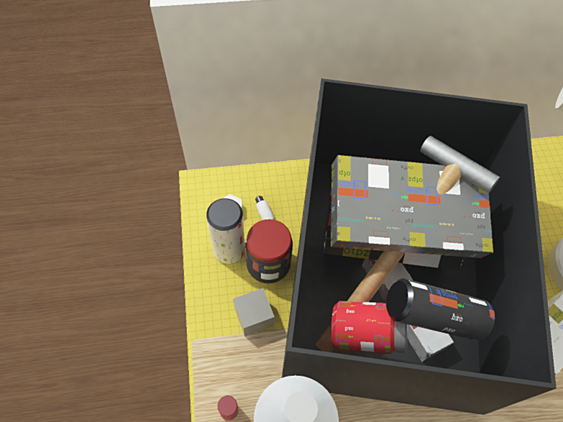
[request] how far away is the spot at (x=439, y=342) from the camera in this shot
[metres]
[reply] roughly 0.79 m
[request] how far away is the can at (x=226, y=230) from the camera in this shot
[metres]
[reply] roughly 0.77 m
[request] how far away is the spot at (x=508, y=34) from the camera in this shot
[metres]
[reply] roughly 1.03 m
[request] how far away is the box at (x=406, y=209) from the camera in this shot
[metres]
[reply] roughly 0.73 m
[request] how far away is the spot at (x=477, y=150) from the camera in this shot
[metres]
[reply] roughly 0.89 m
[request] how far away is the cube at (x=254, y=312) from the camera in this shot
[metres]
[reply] roughly 0.80 m
